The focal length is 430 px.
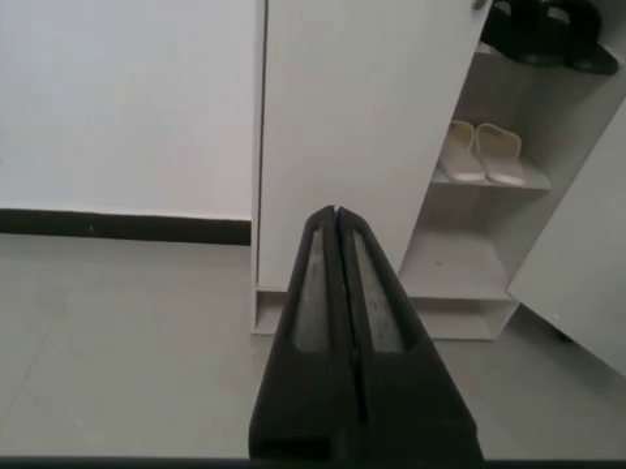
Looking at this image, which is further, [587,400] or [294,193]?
[587,400]

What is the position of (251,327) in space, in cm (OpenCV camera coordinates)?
(-11.9, 17.6, 80.5)

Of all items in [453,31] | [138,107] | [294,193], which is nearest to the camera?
[453,31]

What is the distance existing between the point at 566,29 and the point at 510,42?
0.122m

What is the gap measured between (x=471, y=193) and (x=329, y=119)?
21.35 inches

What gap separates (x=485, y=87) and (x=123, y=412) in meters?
0.865

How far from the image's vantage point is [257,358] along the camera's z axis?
79.5 centimetres

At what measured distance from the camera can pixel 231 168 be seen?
34.72 inches

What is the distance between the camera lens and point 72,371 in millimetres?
732

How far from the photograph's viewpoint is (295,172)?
1.884ft

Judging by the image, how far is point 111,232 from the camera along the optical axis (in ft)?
3.145

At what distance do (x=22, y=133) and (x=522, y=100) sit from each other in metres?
0.963

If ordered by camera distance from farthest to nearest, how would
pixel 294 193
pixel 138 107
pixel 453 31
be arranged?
pixel 138 107
pixel 294 193
pixel 453 31

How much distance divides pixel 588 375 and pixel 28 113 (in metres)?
1.197

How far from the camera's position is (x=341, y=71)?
1.615ft

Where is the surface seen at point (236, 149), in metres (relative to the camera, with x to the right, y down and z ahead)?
(-0.155, -0.172, 0.856)

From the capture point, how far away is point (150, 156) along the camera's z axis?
85.6 centimetres

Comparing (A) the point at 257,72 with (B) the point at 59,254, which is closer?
(A) the point at 257,72

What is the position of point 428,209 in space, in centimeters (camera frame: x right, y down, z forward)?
(25.5, -5.7, 96.2)

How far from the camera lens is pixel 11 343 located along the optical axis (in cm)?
76.1

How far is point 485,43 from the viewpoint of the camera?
57.1cm

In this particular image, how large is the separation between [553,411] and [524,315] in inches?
8.21

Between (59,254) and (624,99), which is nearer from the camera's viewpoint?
(624,99)
